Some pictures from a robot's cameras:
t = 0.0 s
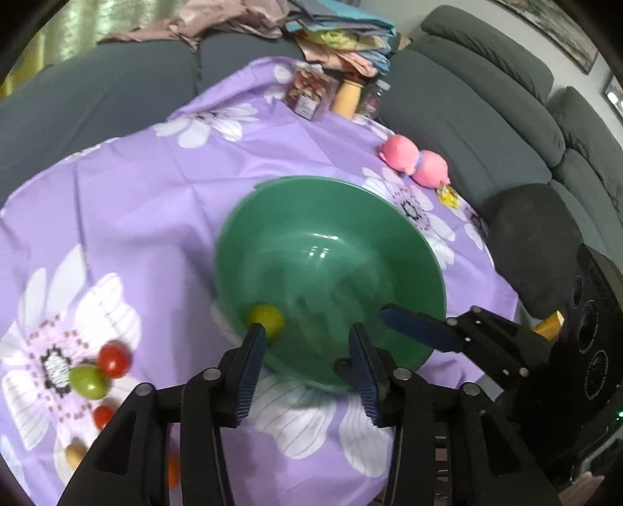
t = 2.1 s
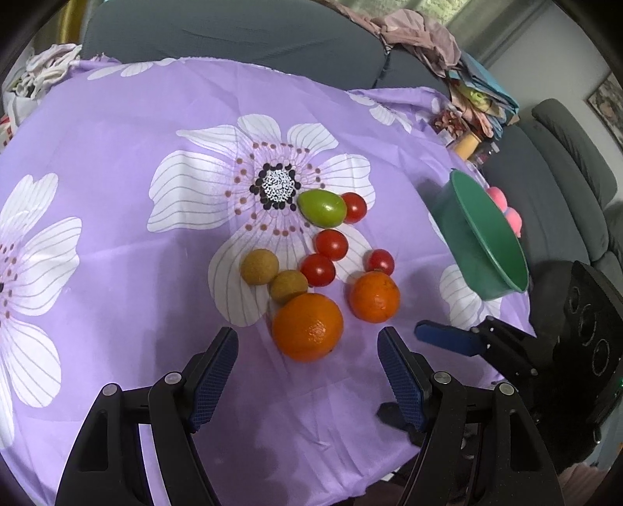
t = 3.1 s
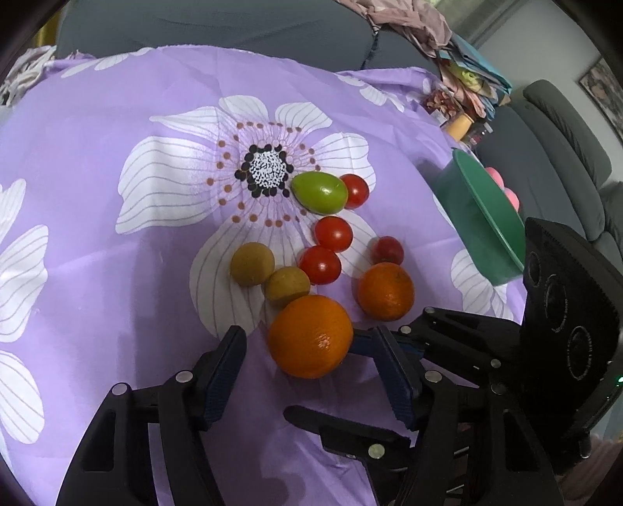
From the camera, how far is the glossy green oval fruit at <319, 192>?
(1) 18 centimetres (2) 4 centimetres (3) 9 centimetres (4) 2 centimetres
(1) 18 centimetres

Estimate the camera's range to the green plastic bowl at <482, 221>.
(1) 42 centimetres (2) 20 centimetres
(2) 20 centimetres

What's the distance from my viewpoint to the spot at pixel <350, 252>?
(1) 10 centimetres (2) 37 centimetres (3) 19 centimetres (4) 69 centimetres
(3) 19 centimetres

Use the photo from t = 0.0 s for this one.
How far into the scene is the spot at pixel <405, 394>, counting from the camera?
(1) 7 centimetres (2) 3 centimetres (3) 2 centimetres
(1) 7 centimetres

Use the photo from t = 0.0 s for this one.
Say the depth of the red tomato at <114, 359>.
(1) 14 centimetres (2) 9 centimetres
(1) 14 centimetres

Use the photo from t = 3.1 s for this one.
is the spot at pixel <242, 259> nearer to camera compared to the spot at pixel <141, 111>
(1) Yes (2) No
(1) Yes

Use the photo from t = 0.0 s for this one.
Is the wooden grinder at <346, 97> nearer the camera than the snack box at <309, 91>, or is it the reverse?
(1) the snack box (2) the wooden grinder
(1) the snack box

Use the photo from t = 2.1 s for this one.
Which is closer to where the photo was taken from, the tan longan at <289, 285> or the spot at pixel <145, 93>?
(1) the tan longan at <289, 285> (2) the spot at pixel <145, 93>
(1) the tan longan at <289, 285>

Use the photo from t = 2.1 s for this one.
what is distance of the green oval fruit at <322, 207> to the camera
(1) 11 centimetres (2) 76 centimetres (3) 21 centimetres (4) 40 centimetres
(3) 21 centimetres

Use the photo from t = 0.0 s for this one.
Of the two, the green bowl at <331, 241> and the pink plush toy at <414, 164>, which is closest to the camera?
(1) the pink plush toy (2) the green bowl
(2) the green bowl

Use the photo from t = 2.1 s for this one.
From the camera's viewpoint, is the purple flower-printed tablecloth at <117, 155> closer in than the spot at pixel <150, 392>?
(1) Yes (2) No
(2) No

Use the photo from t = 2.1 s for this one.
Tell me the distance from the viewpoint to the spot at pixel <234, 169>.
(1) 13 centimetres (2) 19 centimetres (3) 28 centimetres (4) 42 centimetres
(2) 19 centimetres

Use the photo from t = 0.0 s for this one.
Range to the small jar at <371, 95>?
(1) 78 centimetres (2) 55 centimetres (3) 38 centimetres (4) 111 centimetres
(2) 55 centimetres

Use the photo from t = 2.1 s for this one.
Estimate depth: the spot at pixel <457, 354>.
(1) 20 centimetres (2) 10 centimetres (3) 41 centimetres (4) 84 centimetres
(1) 20 centimetres

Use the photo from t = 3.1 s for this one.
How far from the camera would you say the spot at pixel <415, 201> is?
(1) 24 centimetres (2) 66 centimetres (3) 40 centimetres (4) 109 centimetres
(1) 24 centimetres

